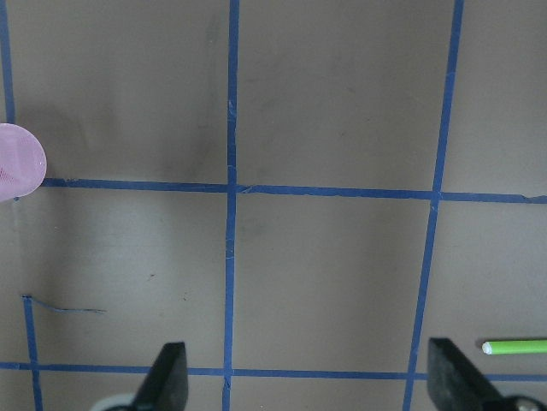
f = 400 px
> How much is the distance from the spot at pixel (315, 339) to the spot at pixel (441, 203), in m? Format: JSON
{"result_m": 0.228}
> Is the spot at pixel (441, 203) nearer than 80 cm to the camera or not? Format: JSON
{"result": true}
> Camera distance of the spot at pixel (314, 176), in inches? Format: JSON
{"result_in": 18.1}
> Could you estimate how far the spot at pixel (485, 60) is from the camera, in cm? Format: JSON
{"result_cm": 43.2}
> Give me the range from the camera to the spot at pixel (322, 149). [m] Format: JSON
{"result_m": 0.452}
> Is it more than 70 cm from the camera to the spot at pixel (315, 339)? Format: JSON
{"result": false}
